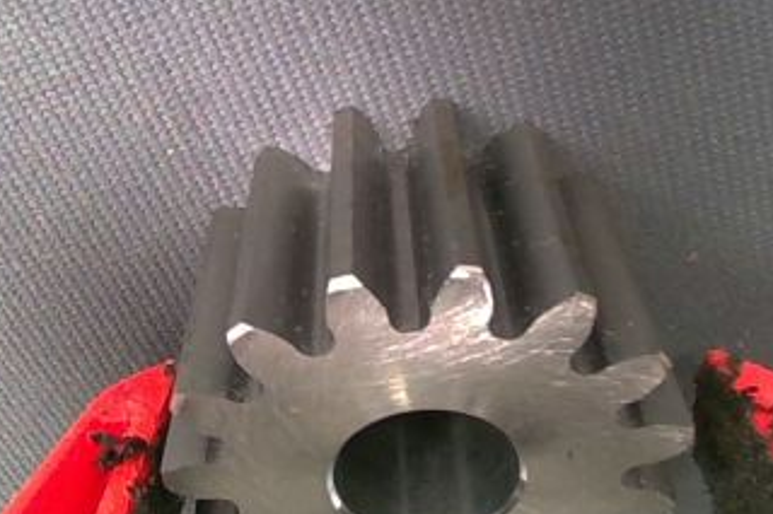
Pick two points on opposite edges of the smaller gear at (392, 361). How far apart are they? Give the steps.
True size ≈ 4.2 cm
Edge pixels: (192, 318), (693, 426)
Size in pixels = √((693 − 192)² + (426 − 318)²) = 513 px
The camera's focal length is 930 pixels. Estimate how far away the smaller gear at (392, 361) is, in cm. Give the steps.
Depth = focal length × true size ÷ size in pixels = 930 × 4.2 ÷ 513 = 7.6 cm
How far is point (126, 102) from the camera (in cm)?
8.7
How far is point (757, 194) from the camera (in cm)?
9.4
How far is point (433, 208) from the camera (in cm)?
7.4
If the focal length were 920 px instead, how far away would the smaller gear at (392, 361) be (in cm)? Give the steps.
Depth = focal length × true size ÷ size in pixels = 920 × 4.2 ÷ 513 = 7.5 cm
